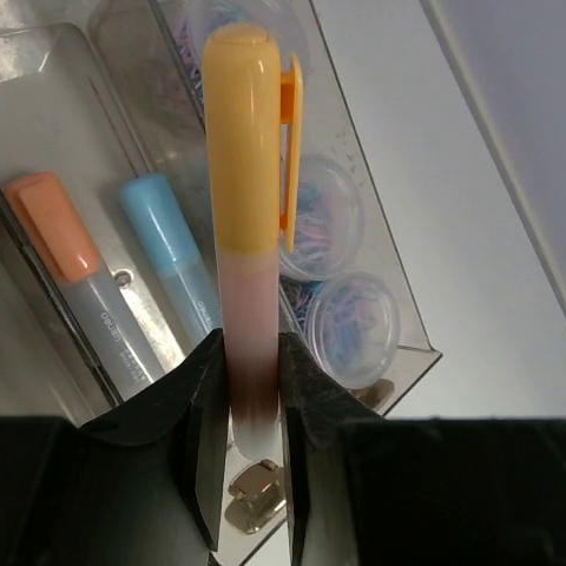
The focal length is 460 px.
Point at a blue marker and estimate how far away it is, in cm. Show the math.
Position in the image: (150, 205)
Endpoints: (154, 268), (196, 247)
Span in the image = √((196 − 154)² + (268 − 247)²) = 47 px
Actual span ≈ 2.2 cm
Distance = focal length × actual span / span in the image = 460 × 2.2 / 47 = 21.5 cm
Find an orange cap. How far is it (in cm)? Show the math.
Position in the image: (38, 197)
Endpoints: (26, 176), (82, 278)
Span in the image = √((82 − 26)² + (278 − 176)²) = 116 px
Actual span ≈ 4.6 cm
Distance = focal length × actual span / span in the image = 460 × 4.6 / 116 = 18.2 cm
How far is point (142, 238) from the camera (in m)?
0.211
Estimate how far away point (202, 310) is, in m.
0.226
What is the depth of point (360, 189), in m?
0.233
